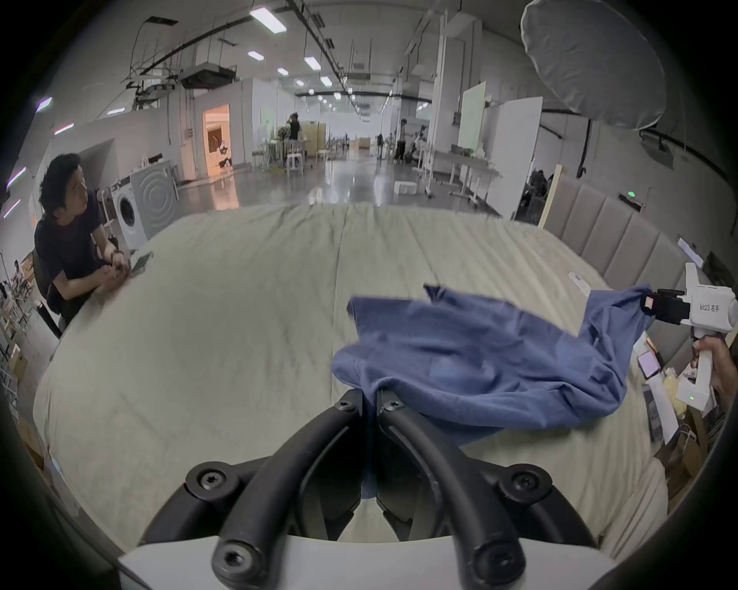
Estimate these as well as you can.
**How long would a straight line from the point at (x=502, y=263) to the point at (x=256, y=413) be in centimetres?**
67.5 cm

**How far off is the point at (x=478, y=237) from whoever took this picture in centimetres?**
69.1 cm

**Which sits in front relative to the camera, the point at (x=442, y=193) or the point at (x=493, y=458)?**
The point at (x=493, y=458)

**distance camera the point at (x=502, y=263)
(Unit: centimetres)**
56.3 cm

**In terms of depth, which comes first from the camera: the point at (x=256, y=413) or the point at (x=218, y=184)?**
The point at (x=256, y=413)

**Estimate the distance from the camera to the point at (x=316, y=249). (Unit: centimetres)**
54.0 cm

